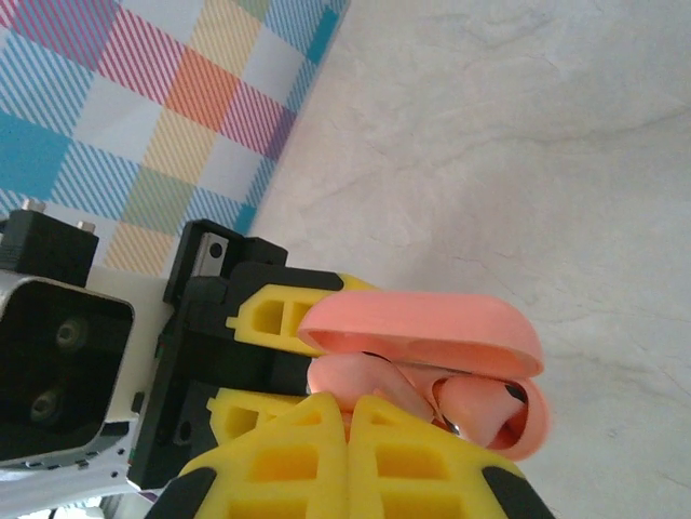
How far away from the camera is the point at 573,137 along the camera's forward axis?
1.150 feet

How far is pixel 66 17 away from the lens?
48.9 cm

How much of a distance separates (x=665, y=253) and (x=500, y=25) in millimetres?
278

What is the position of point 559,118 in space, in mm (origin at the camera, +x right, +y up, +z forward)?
(189, 123, 362)

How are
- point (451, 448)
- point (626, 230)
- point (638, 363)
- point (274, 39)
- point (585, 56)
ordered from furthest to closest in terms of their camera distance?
point (274, 39) > point (585, 56) > point (626, 230) > point (638, 363) > point (451, 448)

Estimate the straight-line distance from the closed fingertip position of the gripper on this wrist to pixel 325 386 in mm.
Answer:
9

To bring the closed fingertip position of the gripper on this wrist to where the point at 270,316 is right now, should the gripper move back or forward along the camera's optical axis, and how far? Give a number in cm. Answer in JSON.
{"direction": "forward", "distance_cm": 4.2}

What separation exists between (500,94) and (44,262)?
41.1cm

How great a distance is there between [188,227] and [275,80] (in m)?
0.58

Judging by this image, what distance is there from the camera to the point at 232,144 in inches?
26.25

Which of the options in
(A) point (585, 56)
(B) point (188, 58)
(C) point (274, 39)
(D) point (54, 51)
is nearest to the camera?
(A) point (585, 56)

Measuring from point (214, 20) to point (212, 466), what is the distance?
0.66 meters

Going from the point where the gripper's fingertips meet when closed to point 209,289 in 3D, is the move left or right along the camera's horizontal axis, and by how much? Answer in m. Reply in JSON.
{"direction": "left", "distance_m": 0.045}

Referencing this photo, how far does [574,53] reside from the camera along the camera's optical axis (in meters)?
0.37

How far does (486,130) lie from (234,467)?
411 mm

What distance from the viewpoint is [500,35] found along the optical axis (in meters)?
0.42

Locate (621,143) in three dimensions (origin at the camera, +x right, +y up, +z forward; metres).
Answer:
(0.217, 0.091, 0.325)

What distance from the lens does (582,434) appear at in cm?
29.9

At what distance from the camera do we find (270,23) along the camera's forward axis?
25.08 inches

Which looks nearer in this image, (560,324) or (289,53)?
(560,324)

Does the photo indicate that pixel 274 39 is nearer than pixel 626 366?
No

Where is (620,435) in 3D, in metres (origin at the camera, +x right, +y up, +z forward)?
(0.189, -0.118, 0.284)

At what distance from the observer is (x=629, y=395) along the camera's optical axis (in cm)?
28.6

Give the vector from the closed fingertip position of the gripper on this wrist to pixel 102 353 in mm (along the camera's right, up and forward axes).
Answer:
(-67, 10, 23)

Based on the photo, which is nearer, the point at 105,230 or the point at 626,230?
the point at 626,230

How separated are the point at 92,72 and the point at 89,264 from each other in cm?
51.9

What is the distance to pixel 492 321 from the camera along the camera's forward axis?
0.09 meters
